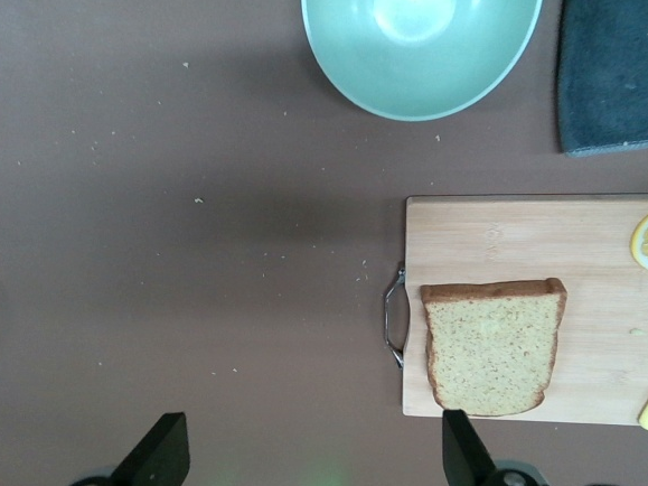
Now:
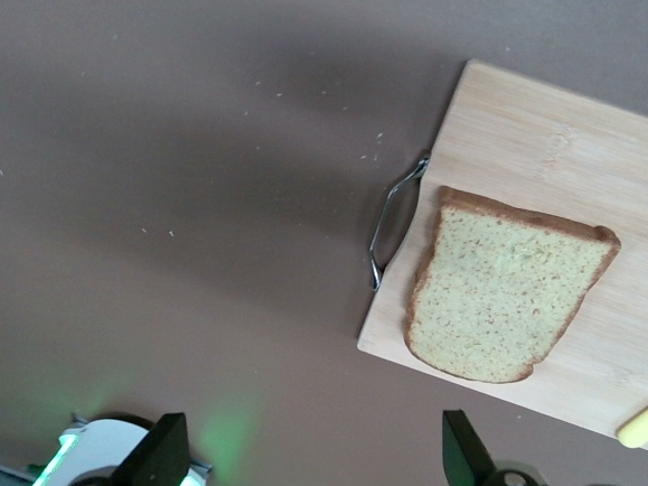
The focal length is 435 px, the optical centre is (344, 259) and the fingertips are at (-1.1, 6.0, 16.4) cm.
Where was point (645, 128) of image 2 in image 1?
[548, 208]
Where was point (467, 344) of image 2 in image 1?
[484, 391]
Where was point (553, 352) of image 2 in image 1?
[555, 375]
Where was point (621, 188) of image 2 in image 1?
[552, 250]
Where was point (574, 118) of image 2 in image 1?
[496, 216]
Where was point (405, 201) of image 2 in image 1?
[399, 301]
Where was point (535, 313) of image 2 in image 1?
[525, 354]
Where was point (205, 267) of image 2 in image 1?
[266, 386]
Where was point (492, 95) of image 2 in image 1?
[432, 219]
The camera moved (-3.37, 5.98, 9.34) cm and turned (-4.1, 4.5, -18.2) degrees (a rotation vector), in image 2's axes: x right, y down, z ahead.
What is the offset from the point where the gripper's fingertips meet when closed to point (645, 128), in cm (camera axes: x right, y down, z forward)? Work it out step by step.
Match in image 1: (548, 208)
Lens distortion: small
Without the rotation = (548, 208) rotated by (4.1, -4.5, 18.2) degrees = (519, 238)
Parallax in x = 519 - 645 = -126 px
Pixels from centre = 519 - 344 = 175 px
Depth = (focal length * move right - pixels from centre * move ahead) / parallax = (435 * (-3.37) - 175 * 9.34) / (-126) = (-1465.95 - 1634.5) / (-126) = -3100.45 / (-126) = 24.6 cm
Right of the camera ~ 17.2 cm
Down from the camera ~ -7.5 cm
From the fingertips = (right, down, depth) - fingertips = (17.2, -7.5, 24.6) - (-1.1, 6.0, 16.4) = (18.3, -13.5, 8.2) cm
Between the fingers? no
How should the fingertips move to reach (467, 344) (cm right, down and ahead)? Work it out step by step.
Match in image 1: (484, 391)
Lens distortion: small
Without the rotation = (484, 391) rotated by (4.1, -4.5, 18.2) degrees = (404, 386)
Parallax in x = 404 - 467 = -63 px
Pixels from centre = 404 - 344 = 60 px
Depth = (focal length * move right - pixels from centre * move ahead) / parallax = (435 * (-3.37) - 60 * 9.34) / (-63) = (-1465.95 - 560.4) / (-63) = -2026.35 / (-63) = 32.2 cm
Right of the camera = (x - centre x) * depth / focal length = (467 - 344) * 32.2 / 435 = 9.1 cm
Down from the camera = (y - centre y) * depth / focal length = (344 - 259) * 32.2 / 435 = 6.3 cm
From the fingertips = (right, down, depth) - fingertips = (9.1, 6.3, 32.2) - (-1.1, 6.0, 16.4) = (10.2, 0.3, 15.8) cm
Between the fingers? no
